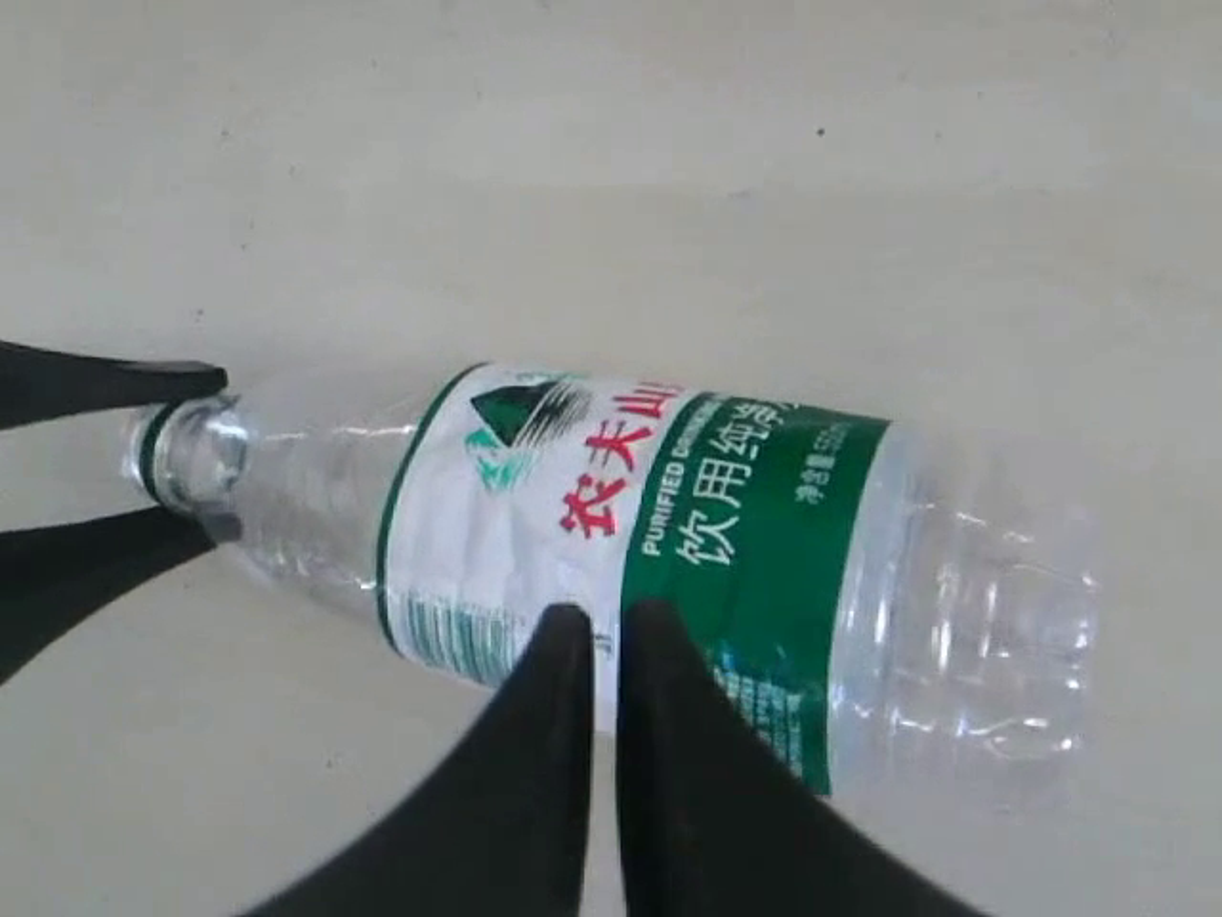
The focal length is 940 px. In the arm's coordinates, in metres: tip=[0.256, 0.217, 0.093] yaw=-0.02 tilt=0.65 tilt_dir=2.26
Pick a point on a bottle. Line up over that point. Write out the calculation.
Bottle: pixel (764, 518)
Spot straight below the gripper: (697, 643)
Gap right in the image ≈ 0.011 m
Gap up in the image ≈ 0.020 m
Image right, in the arm's axes = (cos(yaw), sin(yaw)) = (cos(-0.02), sin(-0.02)) = (1.000, -0.020)
Image up, in the arm's axes = (-sin(yaw), cos(yaw)) = (0.020, 1.000)
Move = gap right · image right + gap up · image up = 0.011 · (1.000, -0.020) + 0.020 · (0.020, 1.000) = (0.011, 0.020) m
New position = tip + move = (0.256, 0.217) + (0.011, 0.020) = (0.267, 0.237) m
Distance to move = √(0.011² + 0.020²) = 0.023 m
Lined up before moving (within 0.02 m)? 0.023 ≥ 0.02, so no
